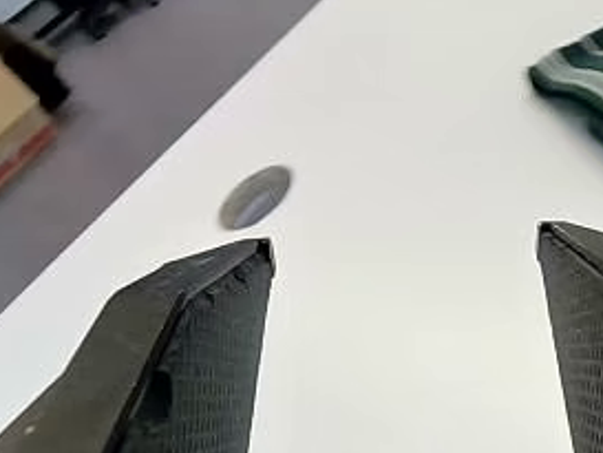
1. What's the distance from my viewpoint to point column 274, row 87 (metres)? Digits only.
0.535
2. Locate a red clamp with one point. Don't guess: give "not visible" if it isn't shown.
not visible
3. At which pixel can you see a small grey disc, and how far away, in metres? Don't guess: give "not visible" if it isn't shown.
column 257, row 197, 0.434 m
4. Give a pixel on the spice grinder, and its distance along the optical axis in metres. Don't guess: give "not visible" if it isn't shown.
not visible
5. Using depth, how far is point column 127, row 248 from point column 157, row 330 (metres)? Digits only.
0.410
